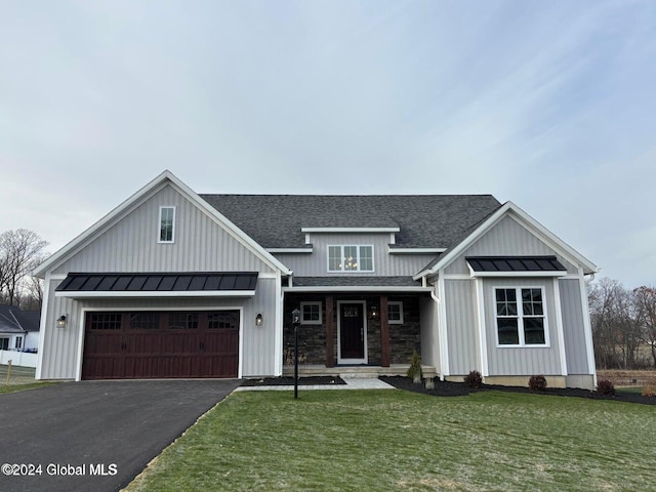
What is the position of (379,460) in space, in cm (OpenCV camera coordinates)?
(63, 261, 487)

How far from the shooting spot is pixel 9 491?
407 cm

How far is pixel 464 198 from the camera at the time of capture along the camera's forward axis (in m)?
19.6

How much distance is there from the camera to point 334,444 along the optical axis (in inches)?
219

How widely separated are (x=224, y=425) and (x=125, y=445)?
4.99ft

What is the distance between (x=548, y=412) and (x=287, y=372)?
26.1 feet

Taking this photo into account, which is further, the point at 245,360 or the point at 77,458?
the point at 245,360

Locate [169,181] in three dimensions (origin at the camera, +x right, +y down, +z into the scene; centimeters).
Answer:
(-549, -222, 1390)

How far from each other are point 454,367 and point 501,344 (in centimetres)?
164

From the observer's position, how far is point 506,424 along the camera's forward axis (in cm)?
719

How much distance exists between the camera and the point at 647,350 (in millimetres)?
34438

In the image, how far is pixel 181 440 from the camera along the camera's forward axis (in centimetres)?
574

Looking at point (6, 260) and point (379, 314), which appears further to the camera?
point (6, 260)

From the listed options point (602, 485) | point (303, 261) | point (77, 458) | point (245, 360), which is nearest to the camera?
point (602, 485)

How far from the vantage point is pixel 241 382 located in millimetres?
12305

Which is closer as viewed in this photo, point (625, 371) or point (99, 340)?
point (99, 340)

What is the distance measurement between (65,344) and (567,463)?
14.0 m

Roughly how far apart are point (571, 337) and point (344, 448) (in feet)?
35.6

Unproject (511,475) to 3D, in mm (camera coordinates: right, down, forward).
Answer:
(2064, 2569, 4496)

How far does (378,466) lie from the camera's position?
15.2 ft

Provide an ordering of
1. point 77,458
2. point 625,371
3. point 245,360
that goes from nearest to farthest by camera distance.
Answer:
point 77,458
point 245,360
point 625,371

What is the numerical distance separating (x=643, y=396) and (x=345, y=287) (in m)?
9.13

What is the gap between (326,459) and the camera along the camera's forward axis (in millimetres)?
4832
